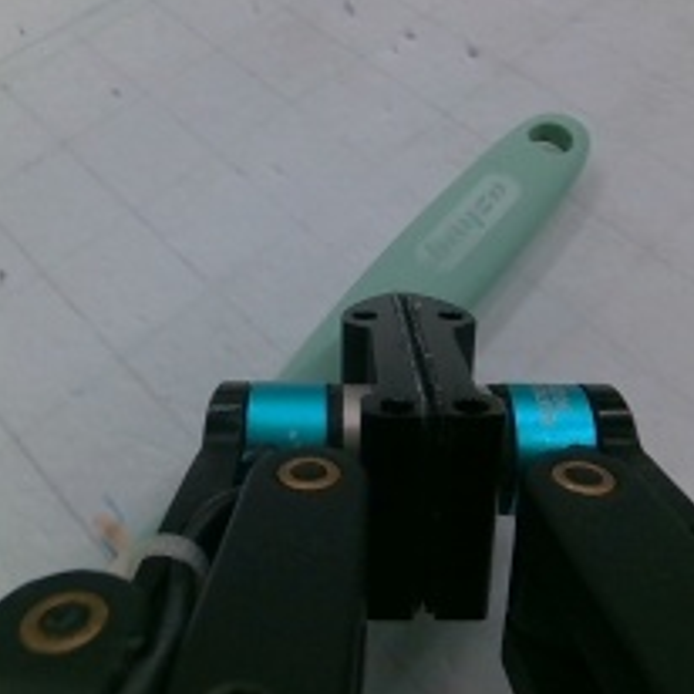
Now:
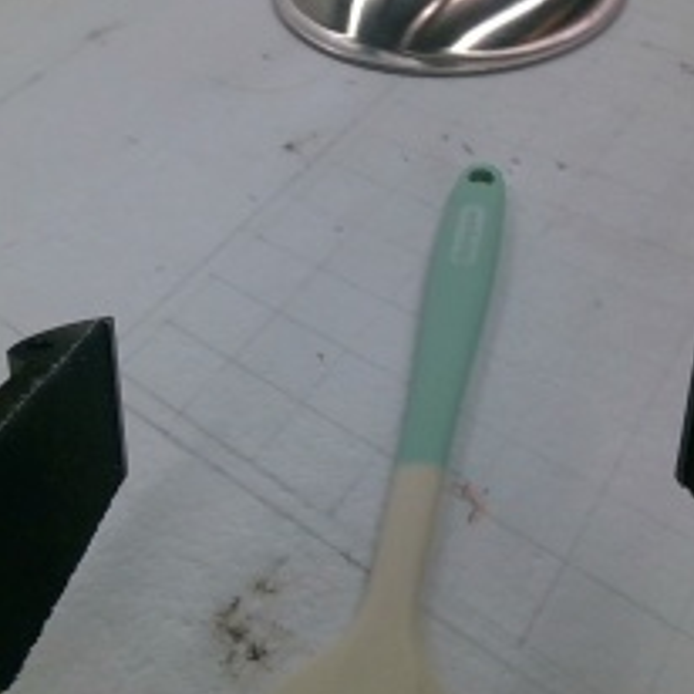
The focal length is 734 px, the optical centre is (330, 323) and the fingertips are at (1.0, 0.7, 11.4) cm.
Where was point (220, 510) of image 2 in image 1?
out of view
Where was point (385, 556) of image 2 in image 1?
out of view
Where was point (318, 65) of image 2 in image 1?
out of view
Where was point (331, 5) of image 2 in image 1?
out of view
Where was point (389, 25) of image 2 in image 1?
out of view
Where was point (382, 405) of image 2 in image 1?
[51, 369]
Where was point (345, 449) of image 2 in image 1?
out of view
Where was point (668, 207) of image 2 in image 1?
[607, 138]
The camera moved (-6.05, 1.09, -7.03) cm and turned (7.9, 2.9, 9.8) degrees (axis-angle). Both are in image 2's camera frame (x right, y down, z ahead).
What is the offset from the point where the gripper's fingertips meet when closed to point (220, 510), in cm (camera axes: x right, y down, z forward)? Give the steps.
In image 1: out of view, so can't triangulate
Depth: about 16.9 cm
Right of the camera = (x - centre x) * depth / focal length = (220 - 330) * 16.9 / 734 = -2.5 cm
Down from the camera = (y - centre y) * depth / focal length = (510 - 323) * 16.9 / 734 = 4.3 cm
Offset = (right, down, depth) - fingertips = (-2.5, 4.3, 16.9) - (1.0, 0.7, 11.4) = (-3.5, 3.6, 5.5) cm
Would the fingertips close on that exact spot? no
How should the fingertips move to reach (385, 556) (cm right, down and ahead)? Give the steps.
In image 1: out of view, so can't triangulate
Depth: about 15.8 cm
Right of the camera = (x - centre x) * depth / focal length = (385 - 330) * 15.8 / 734 = 1.2 cm
Down from the camera = (y - centre y) * depth / focal length = (556 - 323) * 15.8 / 734 = 5.0 cm
Offset = (right, down, depth) - fingertips = (1.2, 5.0, 15.8) - (1.0, 0.7, 11.4) = (0.2, 4.3, 4.4) cm
Would the fingertips close on that exact spot? no
